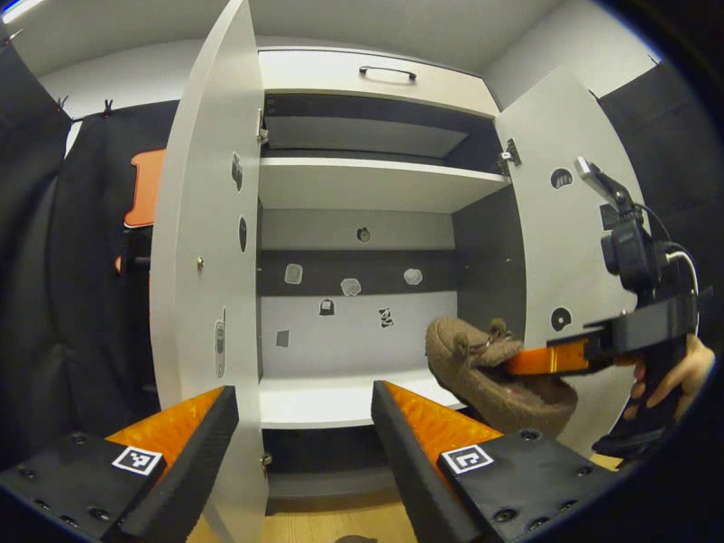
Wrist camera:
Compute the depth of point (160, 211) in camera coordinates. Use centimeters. ~11.4 centimetres
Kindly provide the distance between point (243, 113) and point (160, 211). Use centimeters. ~21.3 centimetres
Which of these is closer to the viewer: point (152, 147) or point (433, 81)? point (433, 81)
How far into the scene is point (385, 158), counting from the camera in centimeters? ~71.2 centimetres
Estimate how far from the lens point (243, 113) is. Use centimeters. ~25.0 centimetres
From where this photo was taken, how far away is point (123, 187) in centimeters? ~65.0 centimetres
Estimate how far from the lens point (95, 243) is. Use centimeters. ~61.1 centimetres
